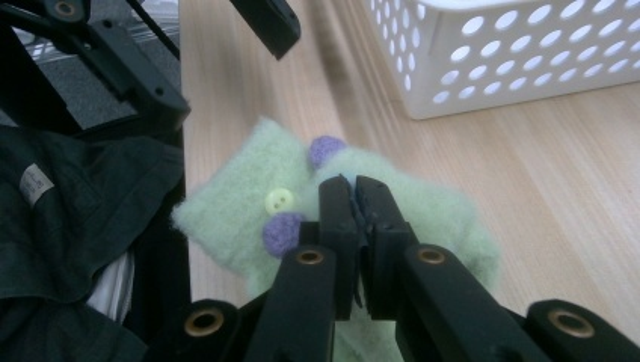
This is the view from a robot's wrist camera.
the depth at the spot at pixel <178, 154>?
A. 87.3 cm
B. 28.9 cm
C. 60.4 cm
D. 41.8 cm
B. 28.9 cm
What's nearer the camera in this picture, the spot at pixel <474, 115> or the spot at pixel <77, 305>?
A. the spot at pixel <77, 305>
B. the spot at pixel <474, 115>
B. the spot at pixel <474, 115>
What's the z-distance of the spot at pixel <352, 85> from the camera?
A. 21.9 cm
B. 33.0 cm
A. 21.9 cm
